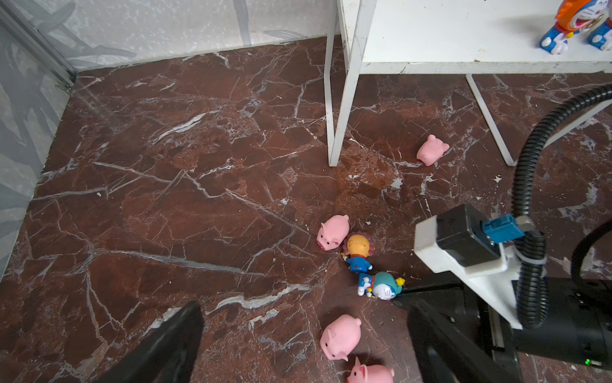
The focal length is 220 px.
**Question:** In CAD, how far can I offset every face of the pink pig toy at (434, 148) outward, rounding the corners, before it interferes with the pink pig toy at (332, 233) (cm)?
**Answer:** ~15.2 cm

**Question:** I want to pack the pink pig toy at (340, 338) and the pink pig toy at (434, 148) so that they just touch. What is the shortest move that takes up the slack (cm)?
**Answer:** ~23.3 cm

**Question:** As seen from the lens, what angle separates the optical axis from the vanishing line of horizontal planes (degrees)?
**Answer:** ~63 degrees

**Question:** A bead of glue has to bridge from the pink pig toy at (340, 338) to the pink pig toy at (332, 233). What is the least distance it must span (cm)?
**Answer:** ~6.9 cm

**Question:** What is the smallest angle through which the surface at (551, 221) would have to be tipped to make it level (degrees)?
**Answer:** ~0 degrees

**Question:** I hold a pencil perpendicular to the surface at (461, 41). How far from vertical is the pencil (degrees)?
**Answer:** ~0 degrees

